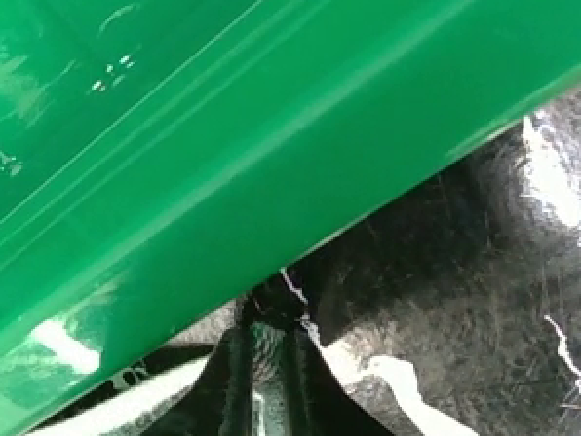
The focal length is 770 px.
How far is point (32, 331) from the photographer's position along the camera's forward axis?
0.246 feet

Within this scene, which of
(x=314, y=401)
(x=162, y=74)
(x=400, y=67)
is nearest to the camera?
(x=400, y=67)

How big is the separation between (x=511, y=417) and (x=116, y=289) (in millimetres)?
106

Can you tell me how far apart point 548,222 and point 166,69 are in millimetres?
69

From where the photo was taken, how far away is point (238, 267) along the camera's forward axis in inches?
2.72

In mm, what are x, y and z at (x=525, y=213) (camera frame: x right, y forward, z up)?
(40, 130, 1)

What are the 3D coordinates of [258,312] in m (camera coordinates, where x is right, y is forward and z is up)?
(-0.006, 0.147, -0.018)

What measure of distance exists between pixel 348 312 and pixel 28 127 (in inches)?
2.65

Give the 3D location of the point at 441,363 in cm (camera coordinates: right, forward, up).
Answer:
(2.9, 14.7, -2.8)

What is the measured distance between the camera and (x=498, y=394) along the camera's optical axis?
14.9 cm

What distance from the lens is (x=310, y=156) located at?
0.063 m

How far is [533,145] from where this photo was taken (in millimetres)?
124

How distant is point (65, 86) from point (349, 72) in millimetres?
82

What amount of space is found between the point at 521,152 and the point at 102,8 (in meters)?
0.071

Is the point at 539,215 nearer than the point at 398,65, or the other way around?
the point at 398,65

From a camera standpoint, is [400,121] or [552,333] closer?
[400,121]

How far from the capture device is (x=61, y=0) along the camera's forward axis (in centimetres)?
12.2

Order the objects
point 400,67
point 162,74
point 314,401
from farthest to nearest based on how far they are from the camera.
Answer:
1. point 162,74
2. point 314,401
3. point 400,67

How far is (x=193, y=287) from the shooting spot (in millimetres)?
71

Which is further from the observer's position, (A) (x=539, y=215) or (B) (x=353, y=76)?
(A) (x=539, y=215)

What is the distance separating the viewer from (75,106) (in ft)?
0.429

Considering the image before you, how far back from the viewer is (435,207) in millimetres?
132

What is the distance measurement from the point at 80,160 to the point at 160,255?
0.237 feet
